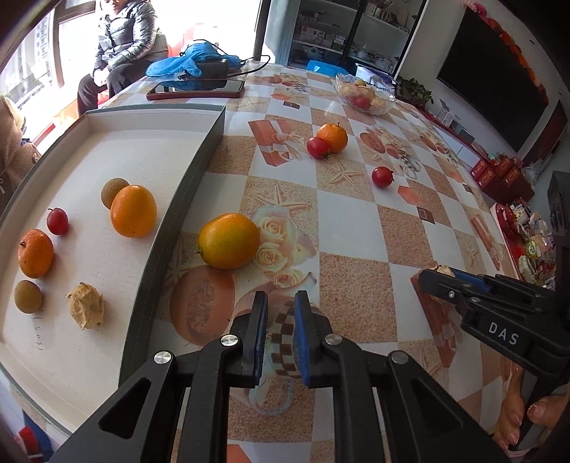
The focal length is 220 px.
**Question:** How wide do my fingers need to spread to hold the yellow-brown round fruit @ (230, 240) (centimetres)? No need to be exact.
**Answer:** 4 centimetres.

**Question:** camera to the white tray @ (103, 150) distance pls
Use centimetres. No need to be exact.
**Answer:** 17 centimetres.

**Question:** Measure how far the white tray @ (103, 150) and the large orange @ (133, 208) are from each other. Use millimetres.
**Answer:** 147 millimetres.

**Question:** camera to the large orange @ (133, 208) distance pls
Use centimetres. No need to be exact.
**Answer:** 12 centimetres.

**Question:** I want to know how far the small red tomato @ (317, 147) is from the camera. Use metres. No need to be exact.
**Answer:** 0.21 metres.

